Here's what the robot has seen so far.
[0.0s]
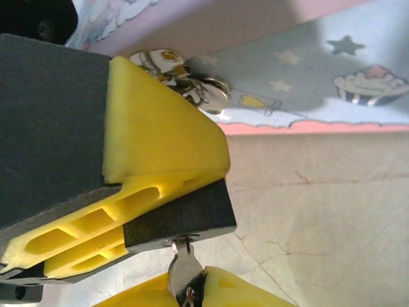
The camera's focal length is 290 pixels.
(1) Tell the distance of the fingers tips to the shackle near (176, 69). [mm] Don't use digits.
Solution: Sixty-nine millimetres
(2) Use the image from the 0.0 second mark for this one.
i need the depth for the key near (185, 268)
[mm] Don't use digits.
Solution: Eighty-one millimetres
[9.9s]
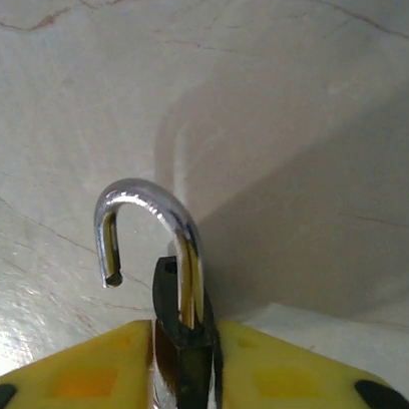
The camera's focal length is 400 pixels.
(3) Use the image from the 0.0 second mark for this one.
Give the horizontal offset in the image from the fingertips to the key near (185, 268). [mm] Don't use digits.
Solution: Left: two millimetres
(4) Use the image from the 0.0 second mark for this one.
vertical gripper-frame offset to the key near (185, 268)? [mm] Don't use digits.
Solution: Up: fourteen millimetres
